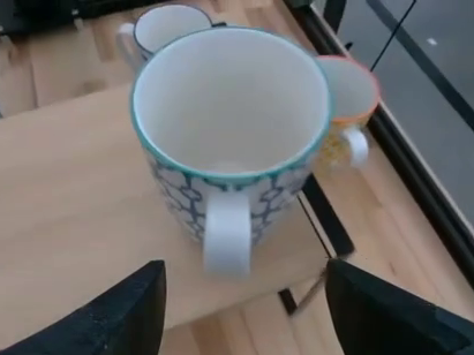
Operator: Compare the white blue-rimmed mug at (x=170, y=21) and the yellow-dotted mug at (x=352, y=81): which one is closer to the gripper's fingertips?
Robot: The yellow-dotted mug.
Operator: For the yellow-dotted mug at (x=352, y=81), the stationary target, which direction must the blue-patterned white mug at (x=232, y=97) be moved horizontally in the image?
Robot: Right.
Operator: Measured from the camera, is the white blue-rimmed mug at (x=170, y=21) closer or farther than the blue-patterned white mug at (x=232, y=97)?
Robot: Farther.
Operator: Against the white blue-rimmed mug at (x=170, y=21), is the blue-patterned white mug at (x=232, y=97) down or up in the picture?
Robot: Down.
